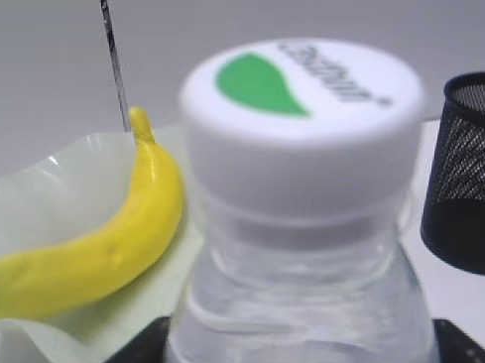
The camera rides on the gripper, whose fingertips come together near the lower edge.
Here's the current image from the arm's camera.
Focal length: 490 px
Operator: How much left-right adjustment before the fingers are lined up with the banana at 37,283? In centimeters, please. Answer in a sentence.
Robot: The side offset from the fingertips to the banana at 37,283 works out to 12cm left.
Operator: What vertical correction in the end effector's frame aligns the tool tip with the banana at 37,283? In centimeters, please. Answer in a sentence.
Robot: For the arm to point straight at the banana at 37,283, its up/down shift in the tool frame is 3cm down.
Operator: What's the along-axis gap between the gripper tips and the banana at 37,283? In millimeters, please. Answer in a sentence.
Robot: The approach-axis offset between the TCP and the banana at 37,283 is 93mm.
